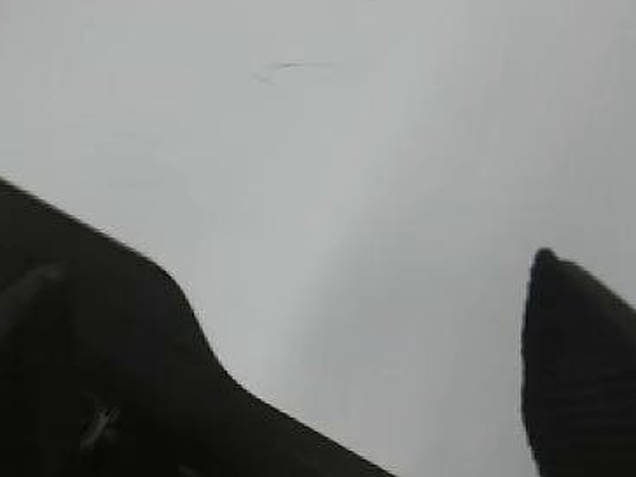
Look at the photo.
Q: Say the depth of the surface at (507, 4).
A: ~0.356 m
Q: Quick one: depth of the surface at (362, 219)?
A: ~0.338 m
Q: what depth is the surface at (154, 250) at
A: ~0.339 m
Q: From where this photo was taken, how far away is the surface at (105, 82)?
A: ~0.355 m
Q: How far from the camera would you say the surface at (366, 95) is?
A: ~0.350 m
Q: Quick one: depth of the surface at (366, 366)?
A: ~0.326 m
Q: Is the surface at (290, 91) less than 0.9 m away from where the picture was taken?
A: yes
